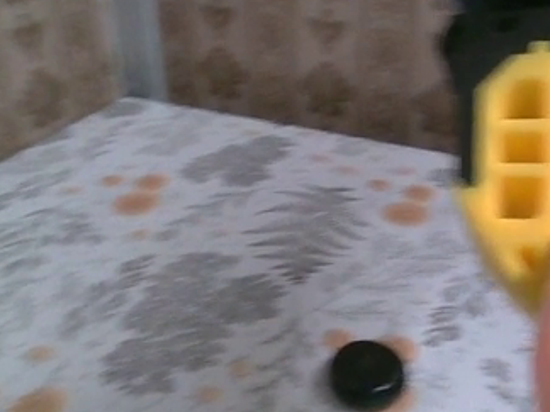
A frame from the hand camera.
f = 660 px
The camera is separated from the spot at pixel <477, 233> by 152 mm.
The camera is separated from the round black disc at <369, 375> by 379 mm.
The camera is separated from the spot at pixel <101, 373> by 417 mm.
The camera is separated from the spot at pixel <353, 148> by 690 mm.
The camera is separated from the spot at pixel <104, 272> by 513 mm.
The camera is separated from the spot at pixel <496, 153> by 153 mm.
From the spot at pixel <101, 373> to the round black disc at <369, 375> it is 167 mm.
